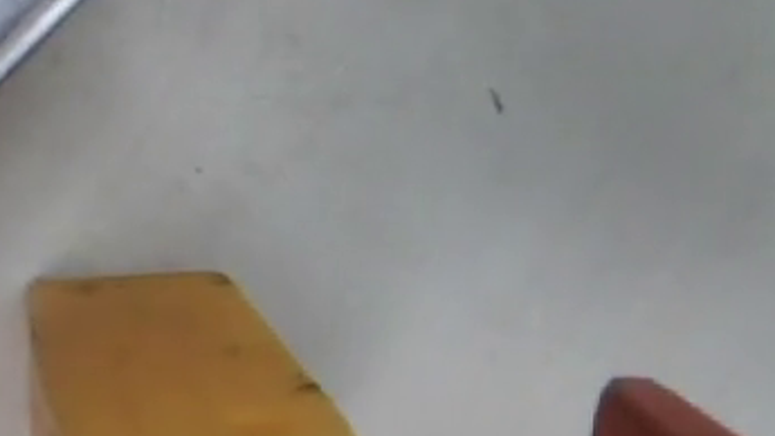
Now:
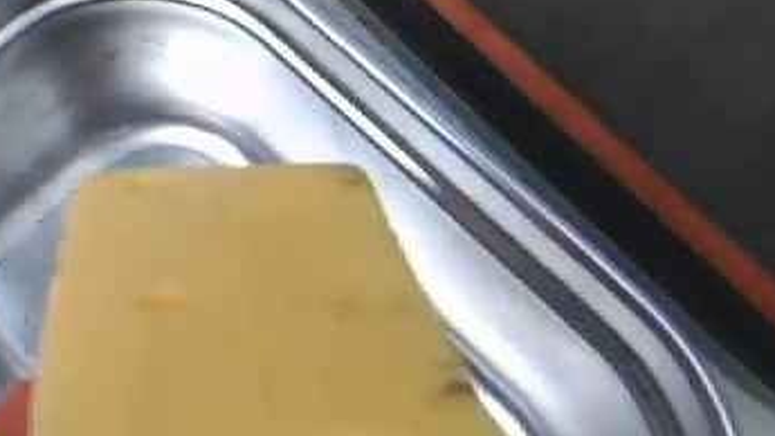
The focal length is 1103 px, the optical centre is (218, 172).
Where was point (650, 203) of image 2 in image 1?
out of view
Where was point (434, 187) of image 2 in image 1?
out of view
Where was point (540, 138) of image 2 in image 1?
out of view
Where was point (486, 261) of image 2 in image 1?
out of view
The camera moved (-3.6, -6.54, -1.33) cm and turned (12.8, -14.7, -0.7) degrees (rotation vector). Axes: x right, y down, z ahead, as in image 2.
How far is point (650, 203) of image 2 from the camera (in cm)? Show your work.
Same point in image 1: out of view, so can't triangulate
Depth ≈ 21.4 cm
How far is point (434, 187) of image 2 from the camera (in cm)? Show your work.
Same point in image 1: out of view, so can't triangulate
Depth ≈ 18.2 cm
